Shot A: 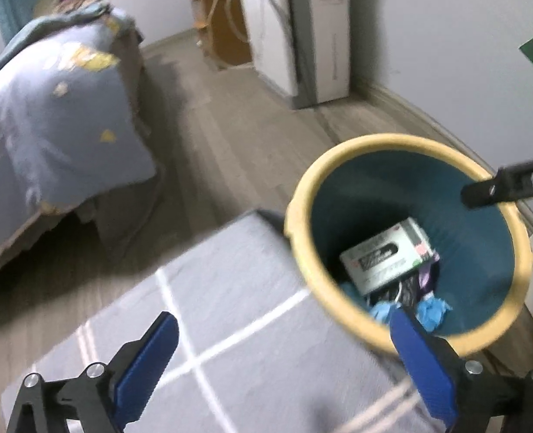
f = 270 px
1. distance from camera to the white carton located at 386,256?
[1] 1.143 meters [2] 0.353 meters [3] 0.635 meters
[2] 0.353 meters
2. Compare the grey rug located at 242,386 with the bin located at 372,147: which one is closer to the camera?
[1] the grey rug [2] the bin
[1] the grey rug
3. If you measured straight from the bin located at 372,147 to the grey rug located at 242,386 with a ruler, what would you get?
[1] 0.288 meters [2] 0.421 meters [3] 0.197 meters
[1] 0.288 meters
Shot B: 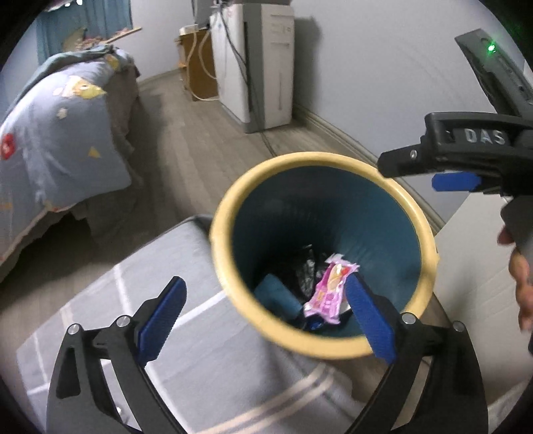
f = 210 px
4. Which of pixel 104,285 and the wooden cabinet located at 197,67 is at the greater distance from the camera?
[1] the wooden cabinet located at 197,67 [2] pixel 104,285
[1] the wooden cabinet located at 197,67
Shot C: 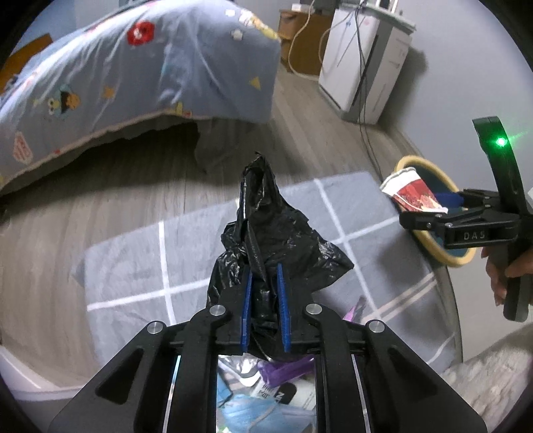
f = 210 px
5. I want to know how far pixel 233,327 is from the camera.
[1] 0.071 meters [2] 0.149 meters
[1] 0.071 meters
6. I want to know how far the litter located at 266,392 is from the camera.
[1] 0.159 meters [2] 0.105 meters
[1] 0.159 meters
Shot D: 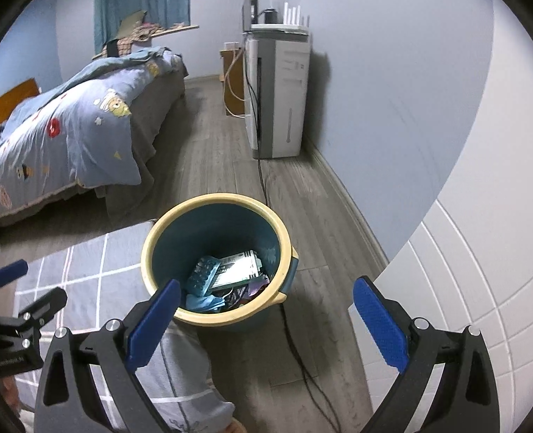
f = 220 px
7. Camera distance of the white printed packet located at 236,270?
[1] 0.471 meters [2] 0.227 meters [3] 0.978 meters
[1] 0.471 meters
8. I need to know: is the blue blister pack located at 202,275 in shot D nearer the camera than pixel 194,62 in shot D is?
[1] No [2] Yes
[2] Yes
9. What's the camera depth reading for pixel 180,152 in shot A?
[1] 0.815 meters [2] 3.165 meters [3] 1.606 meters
[1] 0.815 meters
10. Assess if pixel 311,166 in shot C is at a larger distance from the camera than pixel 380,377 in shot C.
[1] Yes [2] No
[1] Yes
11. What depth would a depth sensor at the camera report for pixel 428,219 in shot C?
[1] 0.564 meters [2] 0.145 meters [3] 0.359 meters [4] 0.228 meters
[2] 0.145 meters
